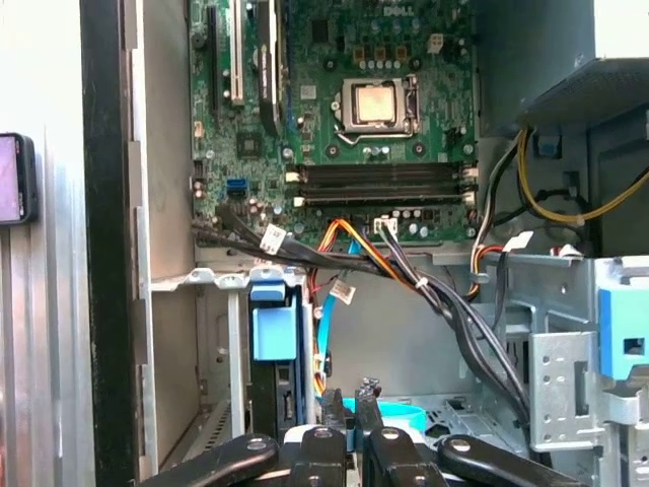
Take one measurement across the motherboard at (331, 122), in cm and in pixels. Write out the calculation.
Real span ≈ 24.3 cm
Edges: (193, 122), (474, 122)
Span in the image = 474 - 193 = 281 px
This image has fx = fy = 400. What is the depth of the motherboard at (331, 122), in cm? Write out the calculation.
Distance from the camera = focal length × real span / span in the image = 400 × 24.3 / 281 = 34.6 cm
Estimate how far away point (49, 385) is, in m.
0.356
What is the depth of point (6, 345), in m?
0.354
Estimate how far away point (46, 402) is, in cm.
35.7
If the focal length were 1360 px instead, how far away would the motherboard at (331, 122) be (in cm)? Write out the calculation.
Distance from the camera = focal length × real span / span in the image = 1360 × 24.3 / 281 = 117.6 cm
